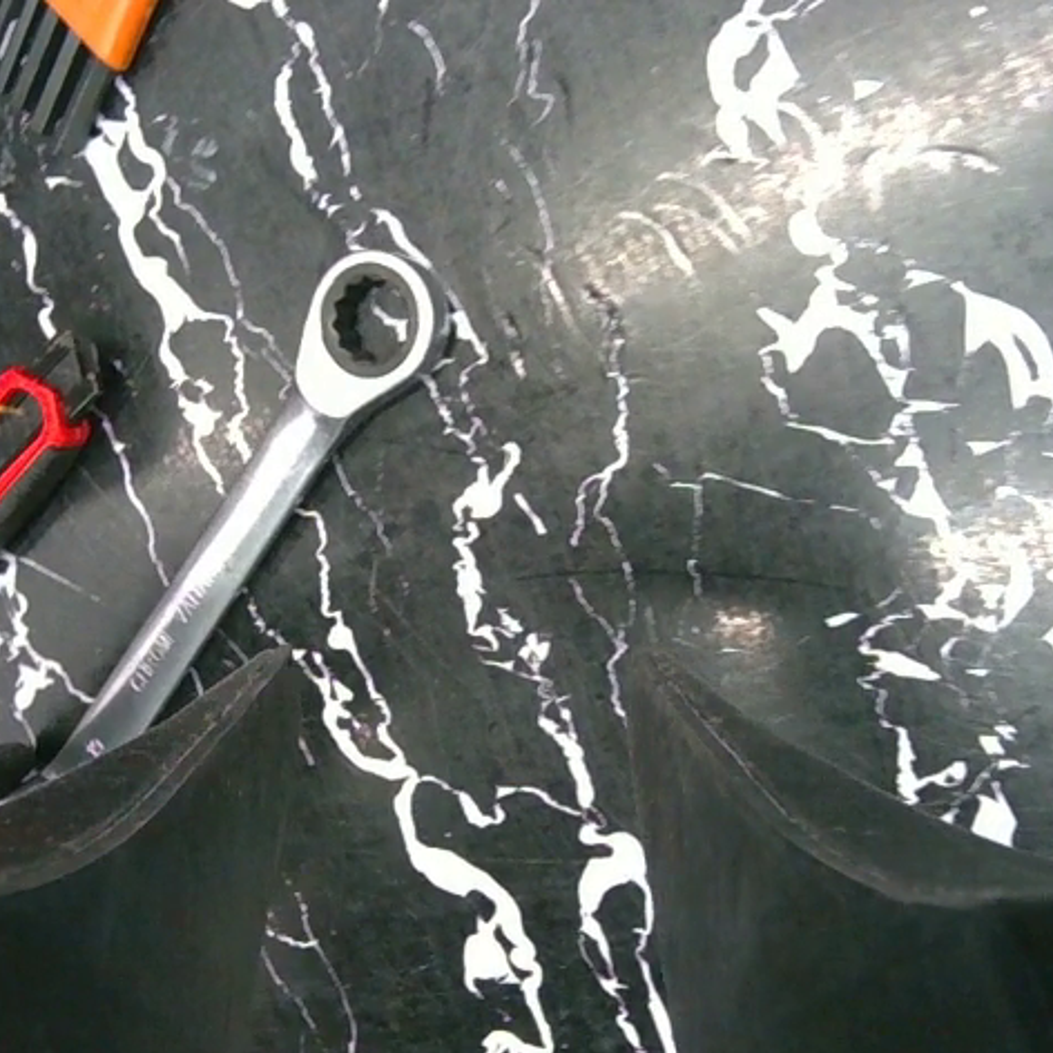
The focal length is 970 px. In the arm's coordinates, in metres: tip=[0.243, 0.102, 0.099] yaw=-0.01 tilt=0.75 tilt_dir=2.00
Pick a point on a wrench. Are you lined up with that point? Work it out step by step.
Wrench: at (349, 378)
Spot straight below the gripper: (594, 552)
Offset right in the image ≈ -0.056 m
Offset up in the image ≈ 0.040 m
Image right, in the arm's axes = (cos(yaw), sin(yaw)) = (cos(-0.01), sin(-0.01)) = (1.000, -0.010)
Image up, in the arm's axes = (-sin(yaw), cos(yaw)) = (0.010, 1.000)
Move = offset right × image right + offset up × image up = -0.056 × (1.000, -0.010) + 0.040 × (0.010, 1.000) = (-0.056, 0.041) m
Goal = tip + move = (0.243, 0.102) + (-0.056, 0.041) = (0.187, 0.143) m
Distance to move = √((-0.056)² + 0.041²) = 0.069 m
Lined up (within 0.02 m)? 0.069 ≥ 0.02, so no
